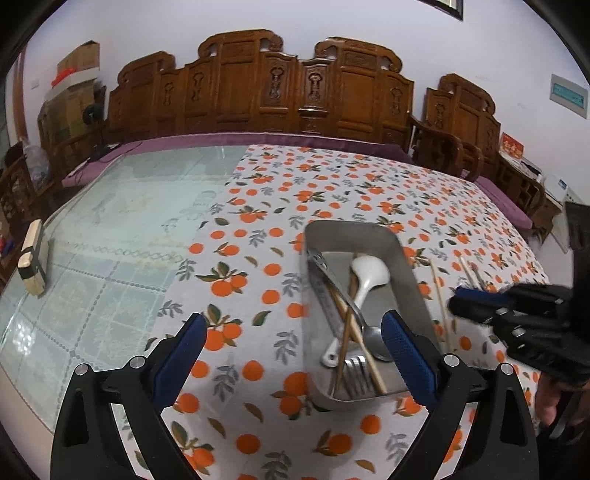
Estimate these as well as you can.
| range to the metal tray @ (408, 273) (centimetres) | 24.0 |
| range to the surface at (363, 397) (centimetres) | 17.6 |
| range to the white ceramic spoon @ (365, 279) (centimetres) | 26.1 |
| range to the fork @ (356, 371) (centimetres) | 19.2 |
